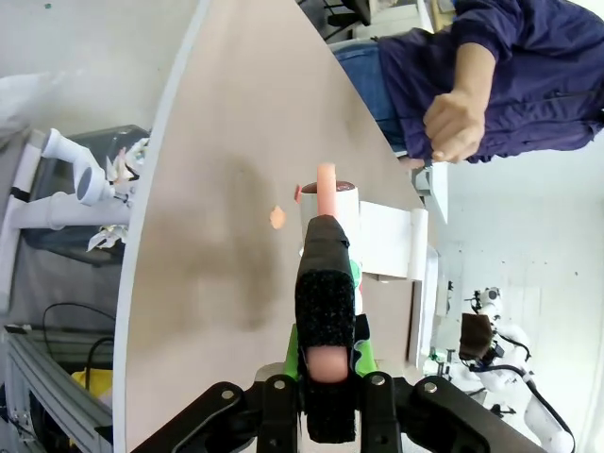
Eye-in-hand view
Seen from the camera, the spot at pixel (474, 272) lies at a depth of 377 centimeters.
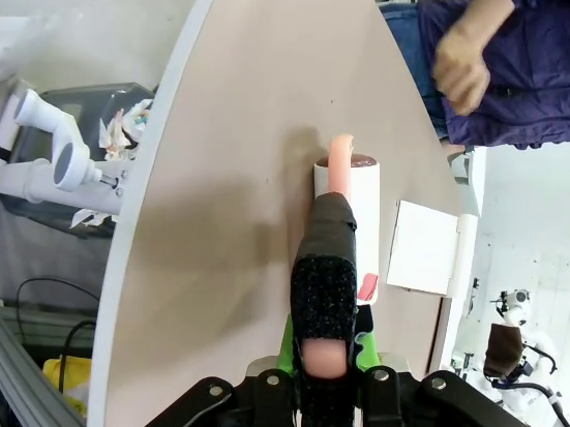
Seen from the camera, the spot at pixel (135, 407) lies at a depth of 15 centimeters.
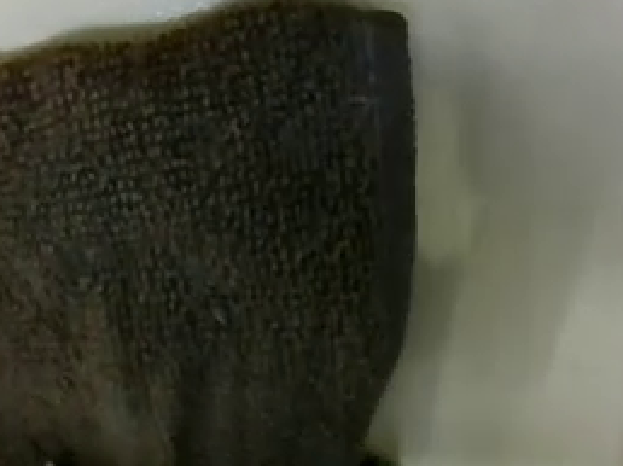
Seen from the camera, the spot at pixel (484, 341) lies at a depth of 14 centimeters.
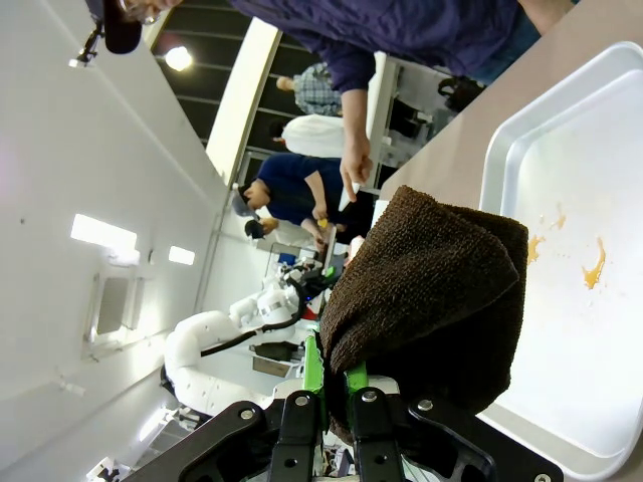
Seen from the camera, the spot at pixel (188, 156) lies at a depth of 386 centimeters.
